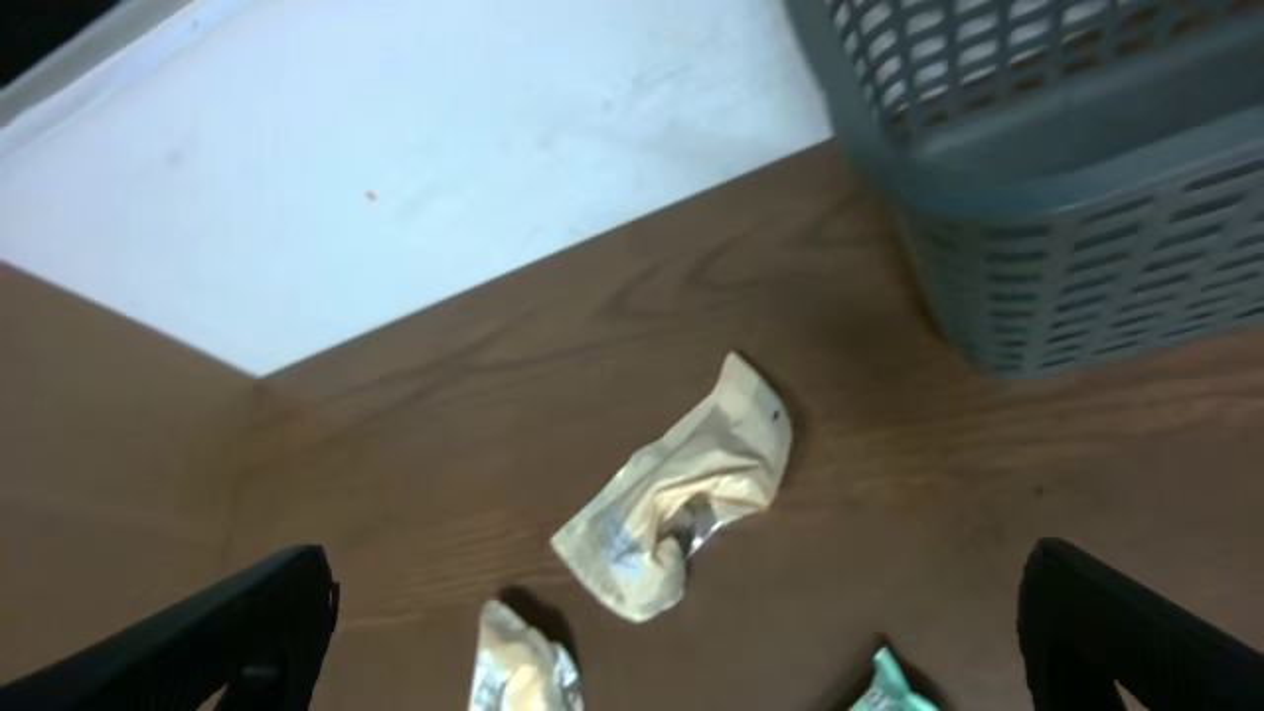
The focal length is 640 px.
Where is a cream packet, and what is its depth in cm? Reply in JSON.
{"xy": [700, 476], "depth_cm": 47.2}
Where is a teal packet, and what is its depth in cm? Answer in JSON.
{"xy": [893, 684], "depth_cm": 38.5}
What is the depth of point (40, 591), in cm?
58.0
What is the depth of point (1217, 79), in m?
0.466
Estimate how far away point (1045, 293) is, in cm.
31.4
